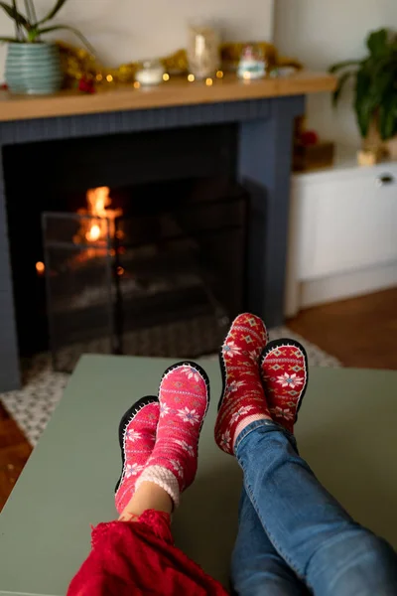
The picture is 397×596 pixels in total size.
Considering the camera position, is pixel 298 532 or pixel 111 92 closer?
pixel 298 532

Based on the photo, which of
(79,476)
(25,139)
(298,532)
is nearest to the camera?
(298,532)

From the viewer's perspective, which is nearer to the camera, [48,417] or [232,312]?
[48,417]

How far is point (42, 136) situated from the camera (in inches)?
82.1

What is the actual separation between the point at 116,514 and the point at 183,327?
1317mm

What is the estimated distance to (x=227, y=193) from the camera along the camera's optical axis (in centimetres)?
247

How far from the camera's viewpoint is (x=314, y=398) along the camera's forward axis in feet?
5.24

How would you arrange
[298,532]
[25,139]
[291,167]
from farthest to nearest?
[291,167]
[25,139]
[298,532]

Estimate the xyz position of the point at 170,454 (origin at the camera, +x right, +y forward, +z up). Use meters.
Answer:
(-0.05, 1.22, -0.27)

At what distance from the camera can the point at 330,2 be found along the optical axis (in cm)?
280

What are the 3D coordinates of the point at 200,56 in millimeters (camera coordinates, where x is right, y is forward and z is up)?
(8, 2330, 791)

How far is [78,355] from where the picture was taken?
242 centimetres

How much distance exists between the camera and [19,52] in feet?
6.59

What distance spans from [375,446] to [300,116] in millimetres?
1590

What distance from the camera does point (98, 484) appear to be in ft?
4.32

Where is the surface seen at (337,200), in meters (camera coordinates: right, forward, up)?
(0.52, 2.68, 0.37)

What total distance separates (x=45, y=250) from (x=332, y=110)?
1.44 m

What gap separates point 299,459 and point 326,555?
0.65 ft

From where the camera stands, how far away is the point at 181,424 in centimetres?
128

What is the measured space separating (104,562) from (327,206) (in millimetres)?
1932

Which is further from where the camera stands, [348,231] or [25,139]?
[348,231]

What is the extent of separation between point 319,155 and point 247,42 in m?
0.51

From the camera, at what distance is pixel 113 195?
239cm
